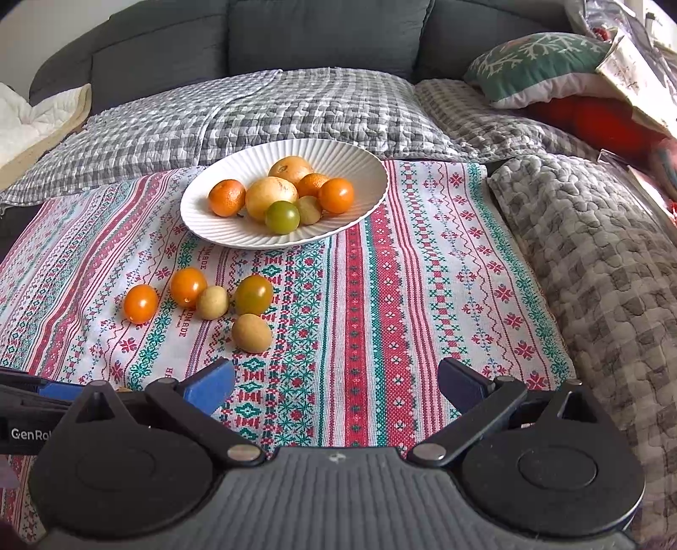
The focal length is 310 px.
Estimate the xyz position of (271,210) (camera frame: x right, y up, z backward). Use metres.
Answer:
(-0.054, 0.064, -0.257)

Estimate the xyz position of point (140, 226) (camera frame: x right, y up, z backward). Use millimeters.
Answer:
(-236, 74, -324)

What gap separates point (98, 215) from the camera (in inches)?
14.05

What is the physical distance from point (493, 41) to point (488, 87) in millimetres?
414

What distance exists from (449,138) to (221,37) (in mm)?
812

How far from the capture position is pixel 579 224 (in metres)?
0.226

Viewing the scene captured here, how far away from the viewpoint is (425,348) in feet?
0.674

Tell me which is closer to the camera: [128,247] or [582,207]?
[582,207]

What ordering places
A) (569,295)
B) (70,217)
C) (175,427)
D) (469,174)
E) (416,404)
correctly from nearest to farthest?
(175,427) → (416,404) → (569,295) → (469,174) → (70,217)

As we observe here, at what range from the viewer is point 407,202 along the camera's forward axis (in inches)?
12.85

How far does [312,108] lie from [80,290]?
391mm

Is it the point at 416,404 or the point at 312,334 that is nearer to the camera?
the point at 416,404

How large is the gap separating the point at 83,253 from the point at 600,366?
53.7 cm

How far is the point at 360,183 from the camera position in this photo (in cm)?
30.9

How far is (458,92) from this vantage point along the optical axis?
0.571 meters

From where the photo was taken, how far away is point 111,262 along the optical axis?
27.7 centimetres

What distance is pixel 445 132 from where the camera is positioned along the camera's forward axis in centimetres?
44.9

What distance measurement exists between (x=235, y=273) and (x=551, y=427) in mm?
251

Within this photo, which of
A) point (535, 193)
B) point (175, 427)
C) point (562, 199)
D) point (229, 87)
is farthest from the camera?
point (229, 87)

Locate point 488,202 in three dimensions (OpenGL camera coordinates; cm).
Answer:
(17.8, 10.0, -32.9)

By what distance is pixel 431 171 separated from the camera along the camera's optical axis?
0.337 m

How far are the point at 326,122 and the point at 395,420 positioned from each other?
0.376 metres

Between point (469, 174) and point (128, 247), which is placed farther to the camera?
point (469, 174)
